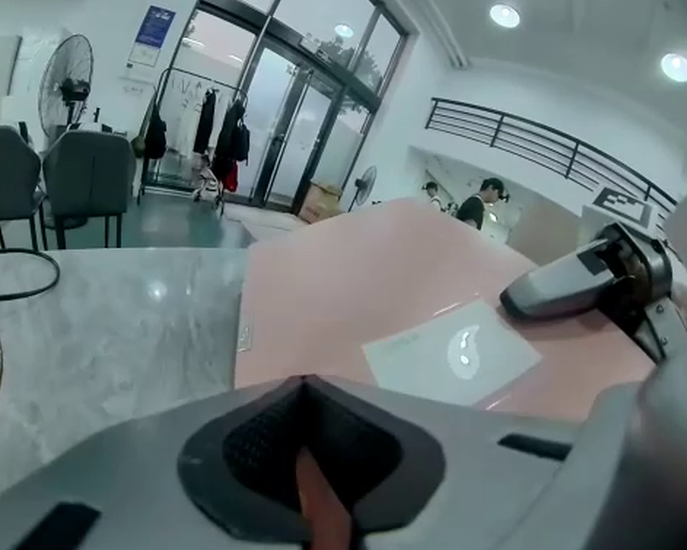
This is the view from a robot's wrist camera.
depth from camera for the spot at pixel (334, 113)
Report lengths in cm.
327.2 centimetres.
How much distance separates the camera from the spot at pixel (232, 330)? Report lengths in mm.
195 millimetres.
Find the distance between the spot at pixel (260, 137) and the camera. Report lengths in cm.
272.9 centimetres.
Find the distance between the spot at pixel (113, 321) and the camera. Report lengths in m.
0.124 metres.
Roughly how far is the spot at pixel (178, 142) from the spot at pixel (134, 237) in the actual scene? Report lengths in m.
1.318 metres.
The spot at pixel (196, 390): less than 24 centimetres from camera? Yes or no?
Yes.
